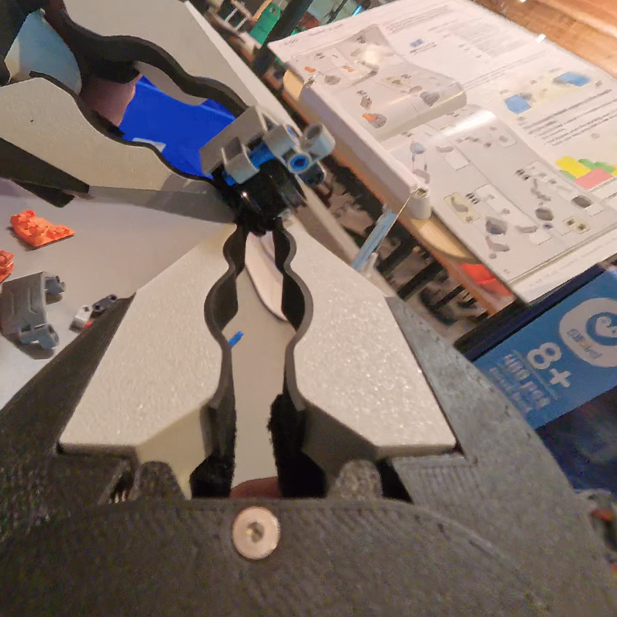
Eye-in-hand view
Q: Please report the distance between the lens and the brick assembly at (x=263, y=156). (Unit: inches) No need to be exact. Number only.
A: 5
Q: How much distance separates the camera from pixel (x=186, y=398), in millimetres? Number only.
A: 71
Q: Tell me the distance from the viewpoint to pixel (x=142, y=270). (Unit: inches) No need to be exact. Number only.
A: 12
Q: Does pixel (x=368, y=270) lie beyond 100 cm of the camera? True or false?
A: false
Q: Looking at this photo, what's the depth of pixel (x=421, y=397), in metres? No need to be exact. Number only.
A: 0.08
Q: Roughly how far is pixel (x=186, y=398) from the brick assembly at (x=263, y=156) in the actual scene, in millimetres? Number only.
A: 79
